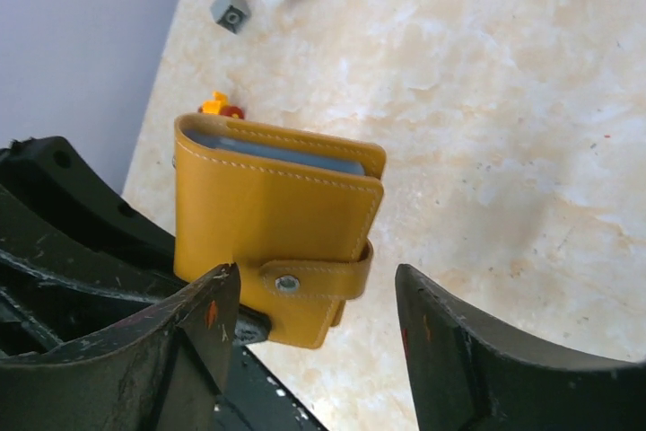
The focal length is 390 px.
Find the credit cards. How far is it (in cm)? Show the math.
Location: (276, 153)
Opposite edges: (187, 136), (364, 170)
Size in pixels = √((364 - 187)² + (170 - 136)²) = 180 px
Actual size ≈ 5.9 cm
Depth = focal length × actual size / size in pixels = 390 × 5.9 / 180 = 12.8 cm
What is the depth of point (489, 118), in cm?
28.5
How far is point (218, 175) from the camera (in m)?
0.126
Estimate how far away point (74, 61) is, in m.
0.571
